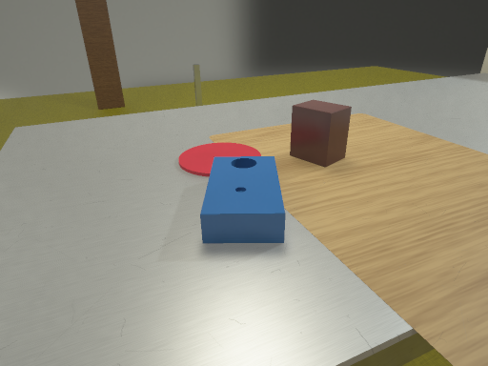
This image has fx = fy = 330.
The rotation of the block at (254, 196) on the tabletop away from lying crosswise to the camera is 89 degrees.
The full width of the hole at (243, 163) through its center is 2.6 cm.
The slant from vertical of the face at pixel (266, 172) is 90 degrees.
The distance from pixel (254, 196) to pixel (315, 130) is 14.8 cm.
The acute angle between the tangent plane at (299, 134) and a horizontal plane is 90 degrees.
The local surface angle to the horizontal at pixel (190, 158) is 0 degrees.
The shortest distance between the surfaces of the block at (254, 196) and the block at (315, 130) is 6.4 cm.
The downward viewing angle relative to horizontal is 27 degrees.
